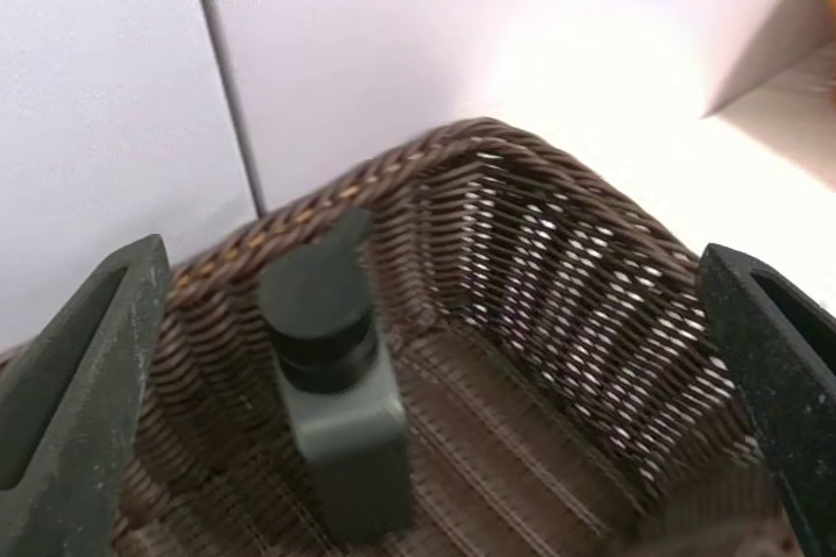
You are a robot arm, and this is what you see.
Teleop here, how wide is the bottle at <334, 371> so I can set the jaws, in cm? Answer: 3.5 cm
